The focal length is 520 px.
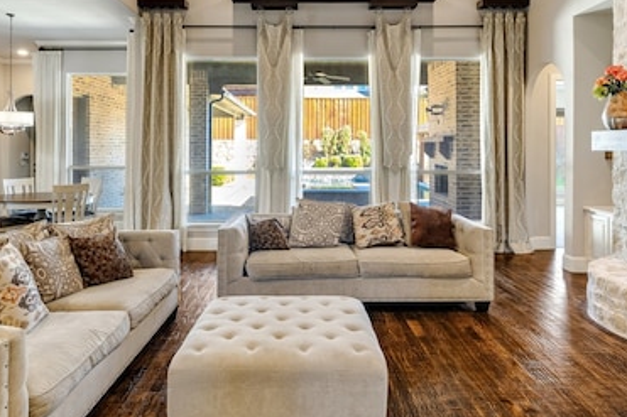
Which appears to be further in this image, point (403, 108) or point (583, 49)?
point (403, 108)

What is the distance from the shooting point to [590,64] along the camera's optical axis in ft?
17.6

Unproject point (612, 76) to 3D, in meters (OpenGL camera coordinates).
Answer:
(2.44, 1.08, -4.15)

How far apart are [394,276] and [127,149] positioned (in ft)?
13.1

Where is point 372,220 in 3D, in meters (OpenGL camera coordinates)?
(0.52, -0.09, -4.58)

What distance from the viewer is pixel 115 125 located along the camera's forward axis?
25.4ft

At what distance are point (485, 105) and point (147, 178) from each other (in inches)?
170

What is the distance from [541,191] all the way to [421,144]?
1.61 m

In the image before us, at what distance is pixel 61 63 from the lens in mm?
7516

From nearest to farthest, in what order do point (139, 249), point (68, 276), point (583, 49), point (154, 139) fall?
point (68, 276), point (139, 249), point (583, 49), point (154, 139)

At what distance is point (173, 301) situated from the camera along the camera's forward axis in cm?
399

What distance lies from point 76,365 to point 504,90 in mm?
5677

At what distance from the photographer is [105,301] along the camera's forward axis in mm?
3023

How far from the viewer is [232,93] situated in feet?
21.9

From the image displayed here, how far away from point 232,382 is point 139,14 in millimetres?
5352

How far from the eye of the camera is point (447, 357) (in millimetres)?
3392

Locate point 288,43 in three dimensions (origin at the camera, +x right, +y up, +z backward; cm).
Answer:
(-32, 206, -628)

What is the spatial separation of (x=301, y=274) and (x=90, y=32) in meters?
5.15

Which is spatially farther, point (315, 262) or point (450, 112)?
point (450, 112)

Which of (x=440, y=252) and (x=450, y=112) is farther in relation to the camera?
(x=450, y=112)

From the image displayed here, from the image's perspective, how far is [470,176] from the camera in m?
6.75

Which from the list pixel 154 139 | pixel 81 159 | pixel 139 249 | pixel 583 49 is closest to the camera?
pixel 139 249

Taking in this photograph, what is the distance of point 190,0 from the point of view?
6.31m
